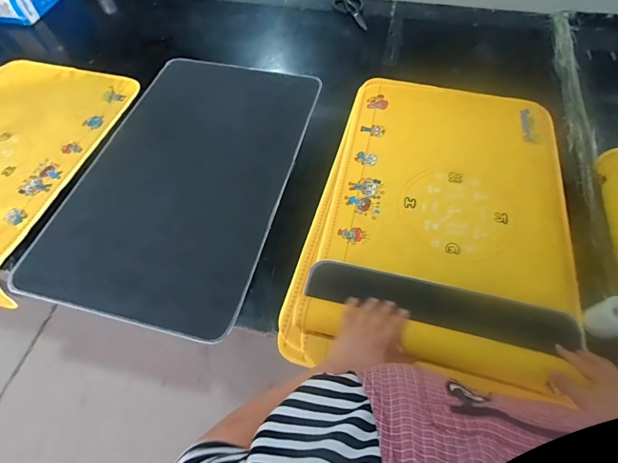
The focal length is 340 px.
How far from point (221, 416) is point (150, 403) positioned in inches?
12.05

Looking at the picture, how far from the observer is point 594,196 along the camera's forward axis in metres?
0.75

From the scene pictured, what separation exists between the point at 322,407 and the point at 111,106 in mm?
1039

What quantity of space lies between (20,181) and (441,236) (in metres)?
1.02

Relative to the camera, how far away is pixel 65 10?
1322mm

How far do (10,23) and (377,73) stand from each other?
1.33 metres

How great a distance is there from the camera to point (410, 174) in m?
0.81

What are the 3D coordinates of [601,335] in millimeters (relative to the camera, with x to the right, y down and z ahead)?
(509, 181, 592)

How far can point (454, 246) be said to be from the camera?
2.325 feet

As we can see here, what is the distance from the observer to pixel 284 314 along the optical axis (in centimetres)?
64.9

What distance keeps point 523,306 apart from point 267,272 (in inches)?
18.71

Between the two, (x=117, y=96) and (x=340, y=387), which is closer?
(x=340, y=387)

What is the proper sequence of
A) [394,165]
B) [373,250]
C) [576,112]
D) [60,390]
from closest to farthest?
[373,250]
[394,165]
[576,112]
[60,390]

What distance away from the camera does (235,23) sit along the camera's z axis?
1.22m

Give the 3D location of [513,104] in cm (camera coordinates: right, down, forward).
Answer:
(55.0, -34.1, 91.6)

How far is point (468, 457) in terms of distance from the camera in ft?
0.78

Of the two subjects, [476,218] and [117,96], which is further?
[117,96]

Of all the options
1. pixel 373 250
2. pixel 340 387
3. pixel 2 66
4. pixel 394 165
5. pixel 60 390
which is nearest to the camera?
pixel 340 387

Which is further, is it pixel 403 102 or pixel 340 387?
pixel 403 102

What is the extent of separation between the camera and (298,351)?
0.61m

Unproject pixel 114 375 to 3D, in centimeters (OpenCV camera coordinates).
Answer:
(-80.9, 60.1, 141.8)

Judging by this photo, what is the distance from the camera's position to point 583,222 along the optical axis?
0.74 meters

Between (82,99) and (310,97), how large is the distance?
0.68 metres
